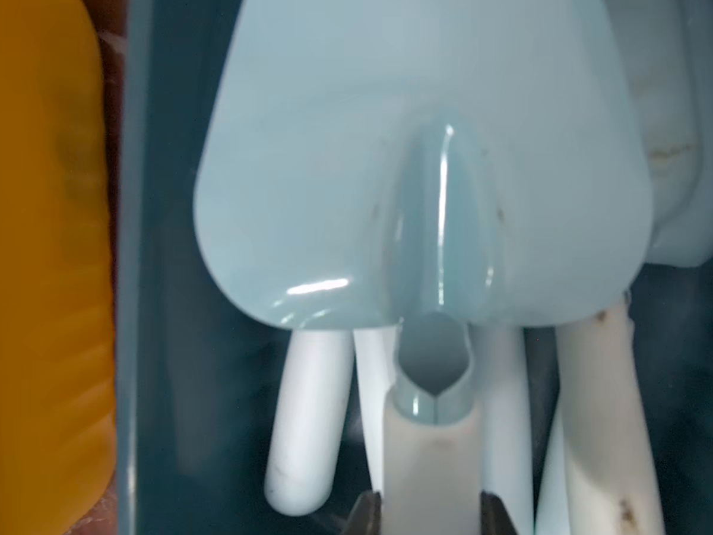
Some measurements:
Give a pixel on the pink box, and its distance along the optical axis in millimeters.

No pink box in view, so I can't say.

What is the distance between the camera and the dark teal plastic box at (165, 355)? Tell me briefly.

Along the camera's viewing axis, the dark teal plastic box at (165, 355) is 115 millimeters out.

